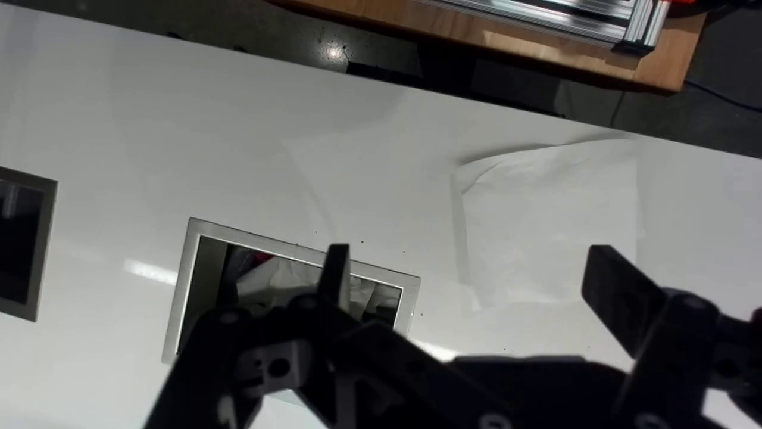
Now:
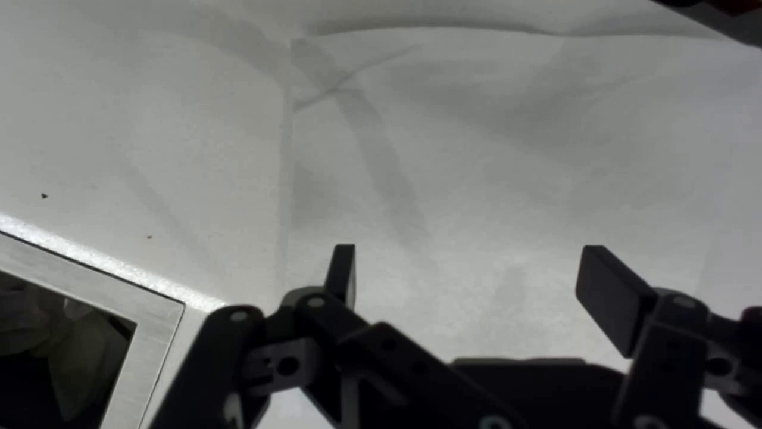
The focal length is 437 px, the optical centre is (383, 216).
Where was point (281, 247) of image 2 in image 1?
[457, 249]
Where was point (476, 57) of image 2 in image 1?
[525, 161]
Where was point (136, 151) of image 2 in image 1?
[396, 219]
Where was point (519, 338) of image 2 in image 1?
[567, 274]
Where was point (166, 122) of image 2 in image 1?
[406, 206]
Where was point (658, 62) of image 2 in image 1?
[602, 149]
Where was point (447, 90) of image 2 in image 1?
[516, 175]
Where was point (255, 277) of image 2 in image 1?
[448, 263]
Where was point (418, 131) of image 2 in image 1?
[507, 193]
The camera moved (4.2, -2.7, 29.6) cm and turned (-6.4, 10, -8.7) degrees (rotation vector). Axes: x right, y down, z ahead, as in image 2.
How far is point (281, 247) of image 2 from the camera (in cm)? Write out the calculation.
In image 1: (457, 249)
Lens distortion: small
Without the rotation = (457, 249) rotated by (6.4, -10, 8.7) degrees = (378, 205)
Disparity in x = 378 - 281 = 97 px
Pixels from centre = 378 - 383 = -5 px
Depth = (focal length · move right - pixels from centre · move ahead) / disparity = (437 · 4.2 - (-5) · 29.6) / 97 = (1835.4 - (-148)) / 97 = 1983.4 / 97 = 20.4 cm
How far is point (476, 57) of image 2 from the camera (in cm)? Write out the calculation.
In image 1: (525, 161)
Lens distortion: small
Without the rotation = (525, 161) rotated by (6.4, -10, 8.7) degrees = (456, 130)
Disparity in y = 130 - 57 = 73 px
Pixels from centre = 130 - 216 = -86 px
Depth = (focal length · move down - pixels from centre · move ahead) / disparity = (437 · (-2.7) - (-86) · 29.6) / 73 = (-1179.9 - (-2545.6)) / 73 = 1365.7 / 73 = 18.7 cm
